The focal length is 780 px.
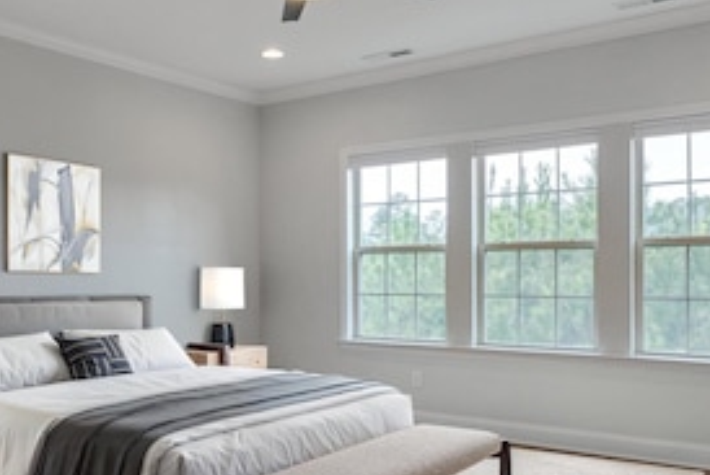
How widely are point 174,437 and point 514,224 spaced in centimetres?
364

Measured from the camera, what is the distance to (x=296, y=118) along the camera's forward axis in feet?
22.9

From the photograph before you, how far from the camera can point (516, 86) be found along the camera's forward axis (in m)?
5.92

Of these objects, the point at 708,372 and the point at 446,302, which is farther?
the point at 446,302

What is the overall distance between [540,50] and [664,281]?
6.00ft

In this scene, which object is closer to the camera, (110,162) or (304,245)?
(110,162)

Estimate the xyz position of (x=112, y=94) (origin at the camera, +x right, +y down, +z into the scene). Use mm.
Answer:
(-1834, -1060, 5796)

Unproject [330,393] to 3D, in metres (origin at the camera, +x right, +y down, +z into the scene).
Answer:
(-0.14, 0.83, 4.09)

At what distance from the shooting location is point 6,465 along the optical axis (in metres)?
3.21

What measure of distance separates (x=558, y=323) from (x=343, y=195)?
205 centimetres

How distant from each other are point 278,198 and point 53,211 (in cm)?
228

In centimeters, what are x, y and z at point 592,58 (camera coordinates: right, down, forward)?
(159, -120, 565)

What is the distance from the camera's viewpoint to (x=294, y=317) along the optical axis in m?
6.89

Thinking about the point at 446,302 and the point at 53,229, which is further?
the point at 446,302

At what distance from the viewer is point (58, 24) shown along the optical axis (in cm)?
509

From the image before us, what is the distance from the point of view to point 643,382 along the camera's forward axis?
5.32 m

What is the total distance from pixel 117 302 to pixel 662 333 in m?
3.76

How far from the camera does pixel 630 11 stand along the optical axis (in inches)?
208

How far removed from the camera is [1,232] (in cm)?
492

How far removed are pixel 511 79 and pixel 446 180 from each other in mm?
874

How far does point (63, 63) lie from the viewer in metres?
5.44
